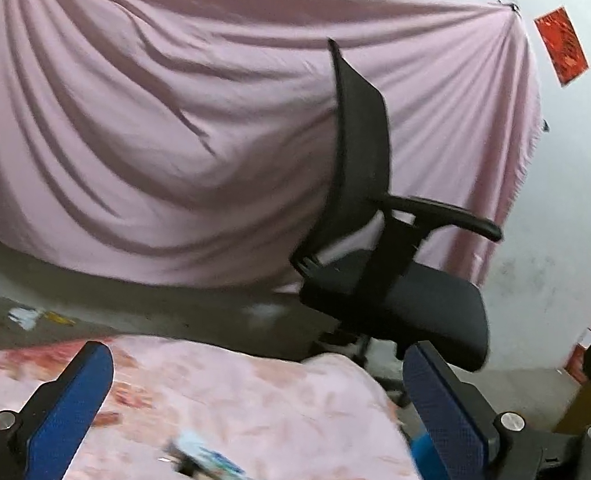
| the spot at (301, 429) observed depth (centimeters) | 28.7 |
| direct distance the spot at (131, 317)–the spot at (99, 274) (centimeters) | 23.1 |
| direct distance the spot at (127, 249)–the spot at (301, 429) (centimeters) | 85.8 |
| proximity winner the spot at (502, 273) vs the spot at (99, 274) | spot at (99, 274) |
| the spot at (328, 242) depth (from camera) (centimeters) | 72.4 |
